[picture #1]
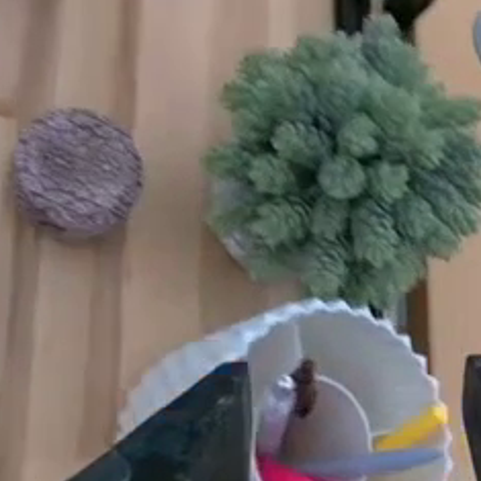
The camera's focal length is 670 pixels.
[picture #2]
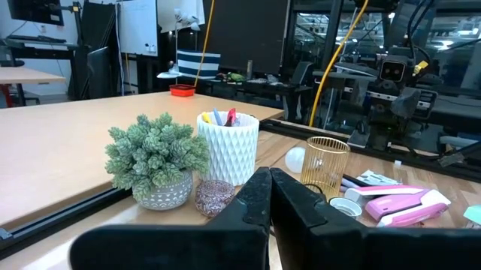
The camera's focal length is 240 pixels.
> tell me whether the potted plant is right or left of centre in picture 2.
Left.
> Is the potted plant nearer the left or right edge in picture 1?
Right.
